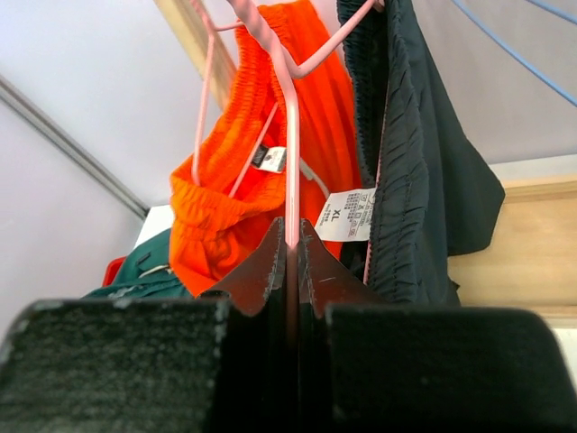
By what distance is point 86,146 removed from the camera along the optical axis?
799mm

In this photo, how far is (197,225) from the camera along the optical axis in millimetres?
298

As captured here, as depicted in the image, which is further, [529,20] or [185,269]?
[529,20]

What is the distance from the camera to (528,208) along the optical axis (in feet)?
2.01

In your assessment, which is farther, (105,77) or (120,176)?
(120,176)

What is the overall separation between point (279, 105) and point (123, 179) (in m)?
0.65

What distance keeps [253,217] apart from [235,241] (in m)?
0.04

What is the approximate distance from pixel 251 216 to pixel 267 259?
25.8 centimetres

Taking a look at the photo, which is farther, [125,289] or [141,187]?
[141,187]

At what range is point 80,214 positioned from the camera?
806mm

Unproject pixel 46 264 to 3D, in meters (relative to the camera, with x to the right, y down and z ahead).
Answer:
(-0.531, 0.156, 0.712)

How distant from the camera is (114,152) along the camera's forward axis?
801 millimetres

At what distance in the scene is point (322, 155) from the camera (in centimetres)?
46.0

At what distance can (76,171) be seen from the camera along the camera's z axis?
0.81 m

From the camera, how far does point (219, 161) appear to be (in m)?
0.34

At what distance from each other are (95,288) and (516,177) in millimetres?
934

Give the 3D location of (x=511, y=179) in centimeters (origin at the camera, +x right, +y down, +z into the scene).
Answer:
(39.1, -2.0, 65.2)
